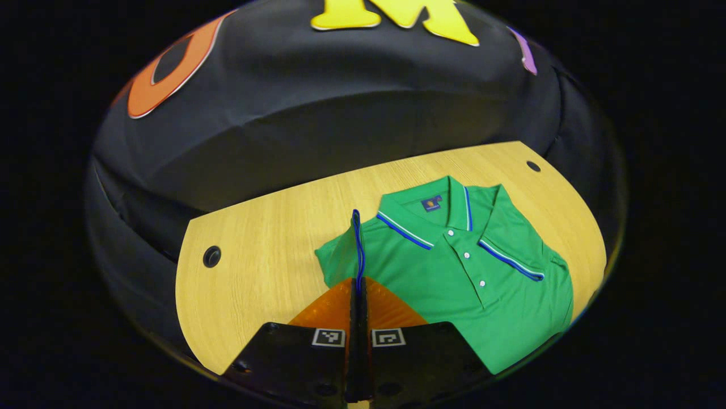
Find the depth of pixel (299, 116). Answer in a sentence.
Pixel (299, 116) sits 24.7 cm from the camera.
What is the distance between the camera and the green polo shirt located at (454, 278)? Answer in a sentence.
Looking through the camera, the green polo shirt located at (454, 278) is about 19.4 cm away.
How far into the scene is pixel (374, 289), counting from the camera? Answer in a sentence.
The distance between the lens and pixel (374, 289) is 11.9 cm.
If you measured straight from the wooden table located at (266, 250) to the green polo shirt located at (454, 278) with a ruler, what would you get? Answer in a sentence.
The wooden table located at (266, 250) and the green polo shirt located at (454, 278) sit about 27.7 cm from each other.
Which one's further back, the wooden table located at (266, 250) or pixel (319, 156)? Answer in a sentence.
Out of the wooden table located at (266, 250) and pixel (319, 156), the one further from the camera is pixel (319, 156).
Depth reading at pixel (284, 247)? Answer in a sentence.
Seen from the camera, pixel (284, 247) lies at a depth of 25.6 cm.
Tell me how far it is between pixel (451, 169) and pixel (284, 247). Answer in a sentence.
The 3D distance between pixel (451, 169) and pixel (284, 247) comes to 35.6 cm.
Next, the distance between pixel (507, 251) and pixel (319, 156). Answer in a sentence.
The estimated distance from pixel (319, 156) to pixel (507, 251) is 36.8 cm.
